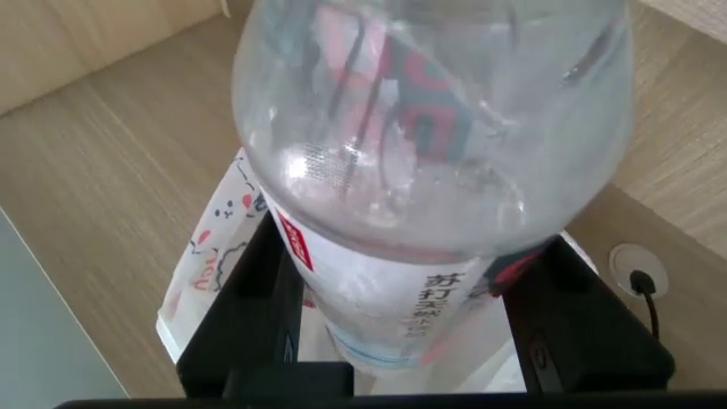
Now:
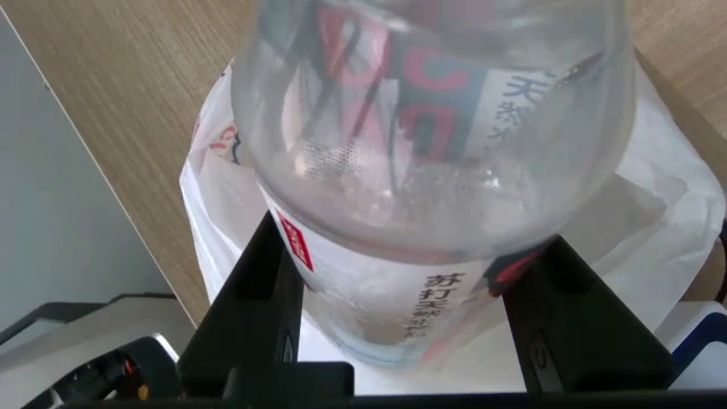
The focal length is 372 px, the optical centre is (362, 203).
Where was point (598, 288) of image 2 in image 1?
on the gripper
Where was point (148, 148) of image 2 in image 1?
[137, 323]
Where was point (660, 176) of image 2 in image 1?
hidden
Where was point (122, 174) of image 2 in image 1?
[117, 351]
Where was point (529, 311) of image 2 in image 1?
on the gripper
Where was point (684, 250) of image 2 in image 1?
hidden
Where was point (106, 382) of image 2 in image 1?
out of view
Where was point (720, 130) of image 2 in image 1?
[627, 192]
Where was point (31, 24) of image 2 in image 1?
[40, 238]
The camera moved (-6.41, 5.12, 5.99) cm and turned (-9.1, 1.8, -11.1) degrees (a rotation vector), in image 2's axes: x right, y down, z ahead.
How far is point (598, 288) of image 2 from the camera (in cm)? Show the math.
In image 1: it moves with the camera, so can't triangulate
Estimated depth ≈ 7.9 cm
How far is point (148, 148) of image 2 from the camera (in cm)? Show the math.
In image 1: (137, 323)
Lens distortion: small
Corrected for the turn = (137, 323) rotated by (9.1, -1.8, 11.1) degrees = (114, 217)
Shift in y = 217 − 148 = 69 px
Pixels from centre = 217 − 203 = 14 px
Depth = (focal length × move down − pixels from centre × move ahead) / shift = (372 × 5.12 − 14 × 5.99) / 69 = (1904.64 − 83.86) / 69 = 1820.78 / 69 = 26.4 cm
